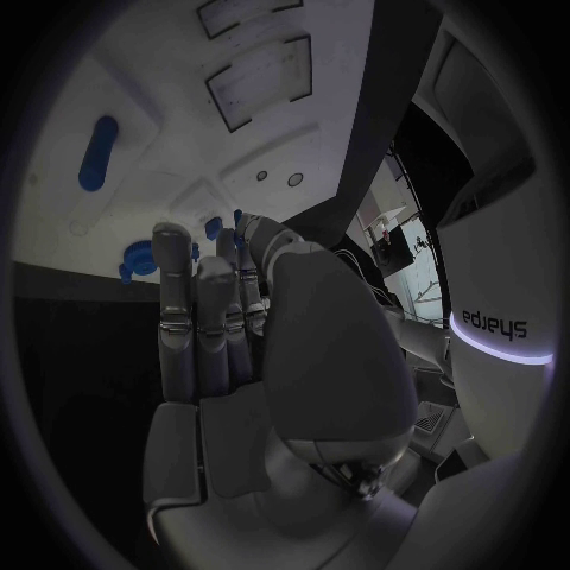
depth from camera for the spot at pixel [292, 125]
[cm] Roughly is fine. 12 centimetres
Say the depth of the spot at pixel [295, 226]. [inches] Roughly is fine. 13 inches
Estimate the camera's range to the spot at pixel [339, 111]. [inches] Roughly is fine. 4 inches
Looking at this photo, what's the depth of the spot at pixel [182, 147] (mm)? 99 millimetres
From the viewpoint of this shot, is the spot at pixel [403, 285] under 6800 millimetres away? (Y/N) Y
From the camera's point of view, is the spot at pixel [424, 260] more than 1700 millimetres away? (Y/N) Y
